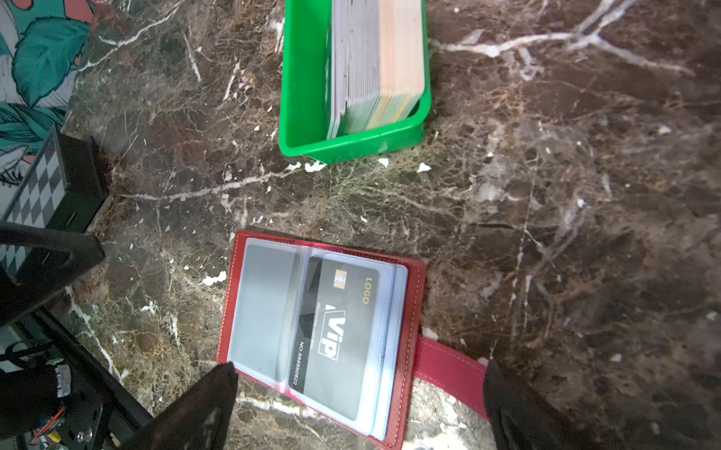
which is further from the gripper's fingertips, the green tray at (304,125) or the dark VIP card? give the object's name. the green tray
Tell me: does a rightward step of the gripper take it away from the red card holder at (417,266)? no
In this photo, which way must the green tray at (304,125) travel vertically to reach the red card holder at (417,266): up or down? down
